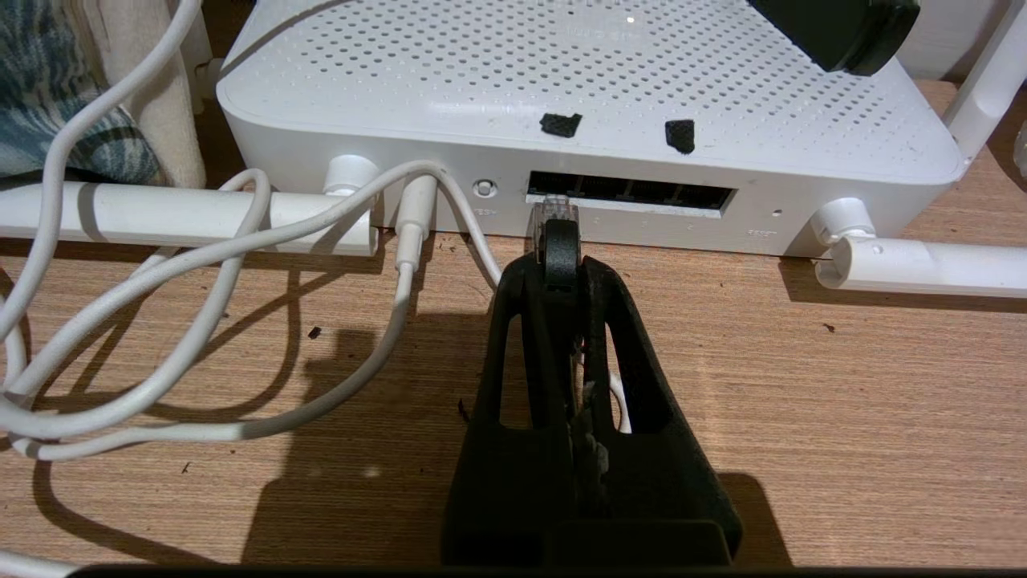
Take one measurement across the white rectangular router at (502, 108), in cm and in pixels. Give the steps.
Real size ≈ 19.7 cm
Edges: (218, 87), (954, 142)
Size in the image = √((954 - 218)² + (142 - 87)²) = 738 px
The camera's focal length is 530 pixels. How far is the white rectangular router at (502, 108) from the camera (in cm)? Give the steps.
Distance = focal length × real size / size in the image = 530 × 19.7 / 738 = 14.1 cm
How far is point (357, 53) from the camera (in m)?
0.138
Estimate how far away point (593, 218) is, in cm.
14.6
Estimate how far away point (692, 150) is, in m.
0.131
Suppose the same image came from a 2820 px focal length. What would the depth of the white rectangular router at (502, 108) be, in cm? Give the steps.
Distance = focal length × real size / size in the image = 2820 × 19.7 / 738 = 75.3 cm
